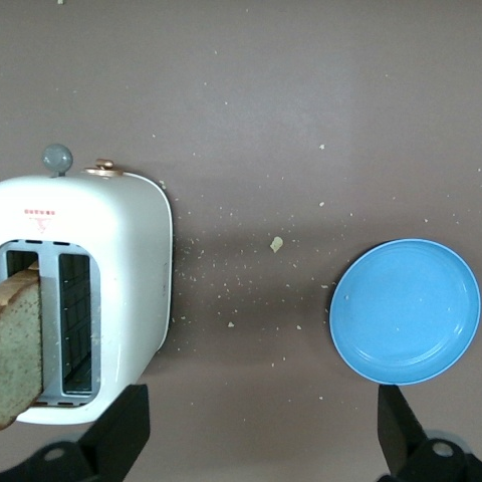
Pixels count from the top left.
1. Which side of the gripper, left or right, faces toward the toaster in the camera image?
Left
2. Holding the gripper still, which way must the toaster be shifted, left or right as the camera sees it, to end up at the gripper?
Right
